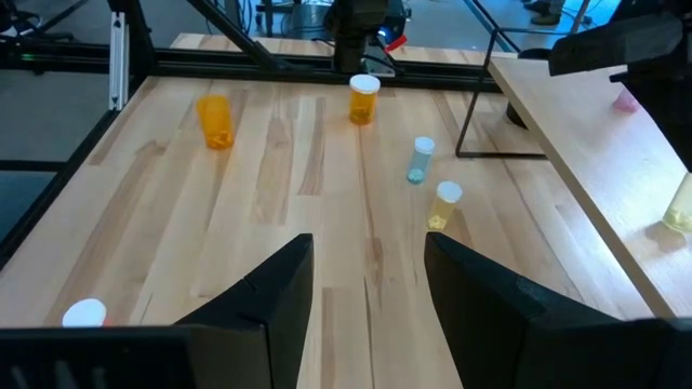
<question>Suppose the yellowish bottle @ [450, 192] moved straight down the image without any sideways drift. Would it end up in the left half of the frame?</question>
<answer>no</answer>
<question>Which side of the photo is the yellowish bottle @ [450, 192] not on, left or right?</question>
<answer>left</answer>
